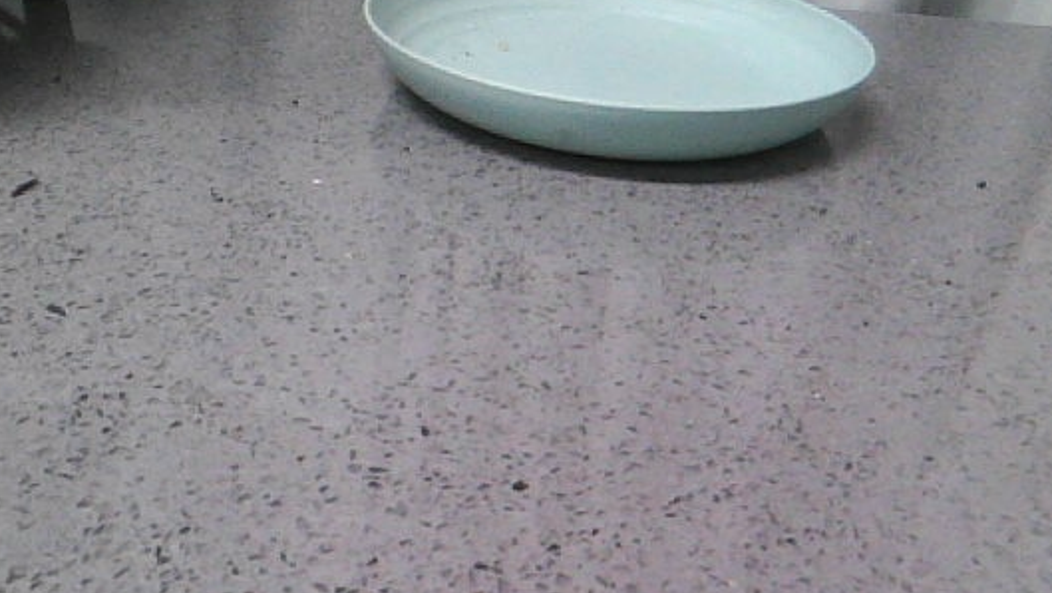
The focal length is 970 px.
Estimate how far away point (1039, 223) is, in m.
0.336
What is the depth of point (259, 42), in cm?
41.9
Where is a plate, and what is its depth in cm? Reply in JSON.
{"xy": [655, 66], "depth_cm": 42.5}
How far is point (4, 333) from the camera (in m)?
0.234
